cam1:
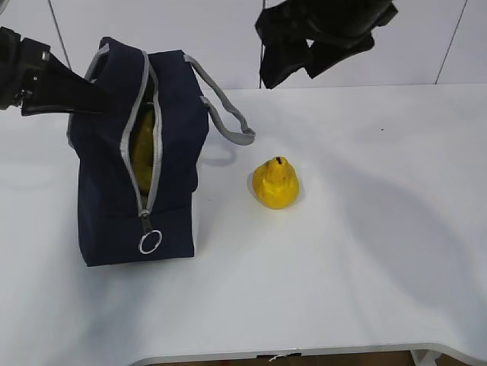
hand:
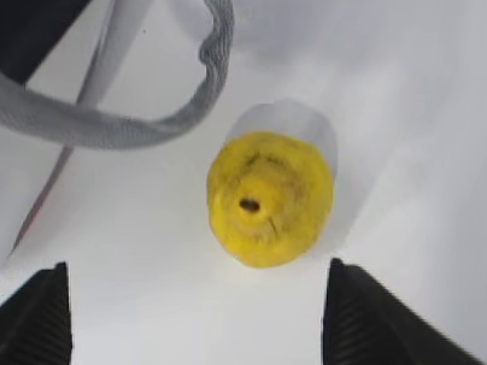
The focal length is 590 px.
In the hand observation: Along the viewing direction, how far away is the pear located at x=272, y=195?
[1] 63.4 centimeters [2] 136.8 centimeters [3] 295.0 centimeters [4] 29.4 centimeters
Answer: [4] 29.4 centimeters
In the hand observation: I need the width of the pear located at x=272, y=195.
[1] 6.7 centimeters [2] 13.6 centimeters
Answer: [1] 6.7 centimeters
